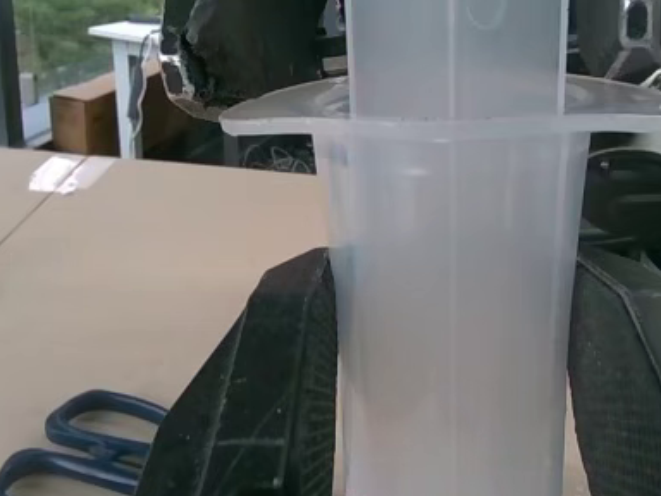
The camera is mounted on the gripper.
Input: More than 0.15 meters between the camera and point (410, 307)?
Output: no
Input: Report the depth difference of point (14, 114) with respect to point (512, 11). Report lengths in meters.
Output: 1.001 meters
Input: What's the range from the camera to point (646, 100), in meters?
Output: 0.081 meters
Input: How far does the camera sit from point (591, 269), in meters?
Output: 0.087 meters
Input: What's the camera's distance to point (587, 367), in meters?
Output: 0.086 meters
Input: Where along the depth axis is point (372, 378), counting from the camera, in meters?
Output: 0.095 meters
